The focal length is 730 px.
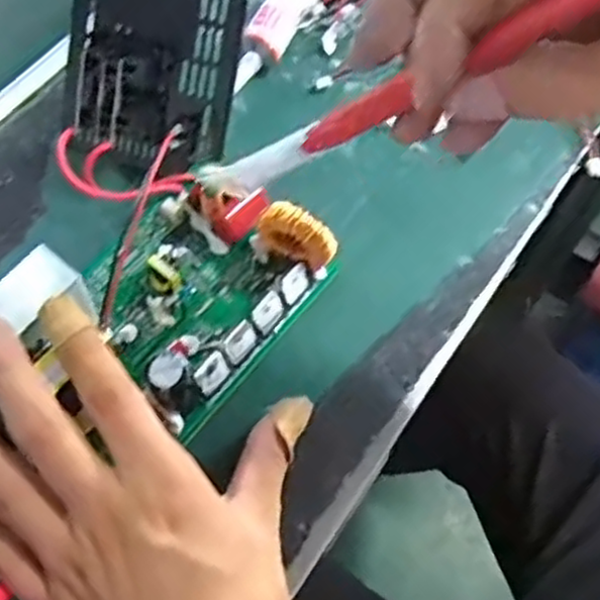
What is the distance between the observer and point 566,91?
0.205 metres

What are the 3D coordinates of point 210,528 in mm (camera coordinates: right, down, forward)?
(-32, 82, 262)

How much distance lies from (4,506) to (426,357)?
19.6 cm

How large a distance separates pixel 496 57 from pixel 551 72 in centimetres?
1.5

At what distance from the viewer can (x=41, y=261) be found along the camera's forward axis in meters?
0.298

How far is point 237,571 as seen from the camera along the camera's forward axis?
0.851 ft

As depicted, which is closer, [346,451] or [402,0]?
[402,0]

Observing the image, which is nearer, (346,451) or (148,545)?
(148,545)

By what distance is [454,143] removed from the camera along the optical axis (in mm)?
236

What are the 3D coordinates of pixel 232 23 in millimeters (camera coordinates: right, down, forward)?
(-33, -137, 362)

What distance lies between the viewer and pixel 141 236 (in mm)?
363

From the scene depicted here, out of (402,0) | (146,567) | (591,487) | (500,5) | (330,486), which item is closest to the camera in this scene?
(500,5)

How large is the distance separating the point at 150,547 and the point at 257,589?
4.2 cm

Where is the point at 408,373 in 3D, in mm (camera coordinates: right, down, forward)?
(51, 34, 349)

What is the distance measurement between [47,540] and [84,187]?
0.526ft

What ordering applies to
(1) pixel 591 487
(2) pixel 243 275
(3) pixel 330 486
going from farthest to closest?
(1) pixel 591 487 > (2) pixel 243 275 > (3) pixel 330 486

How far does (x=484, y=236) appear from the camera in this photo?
38.5 centimetres

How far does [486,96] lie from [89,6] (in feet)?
0.758

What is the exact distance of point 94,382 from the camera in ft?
0.885

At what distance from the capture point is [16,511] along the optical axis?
26.4 centimetres

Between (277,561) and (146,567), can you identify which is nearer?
(146,567)

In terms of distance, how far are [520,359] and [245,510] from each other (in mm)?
336

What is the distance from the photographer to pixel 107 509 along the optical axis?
0.261 metres
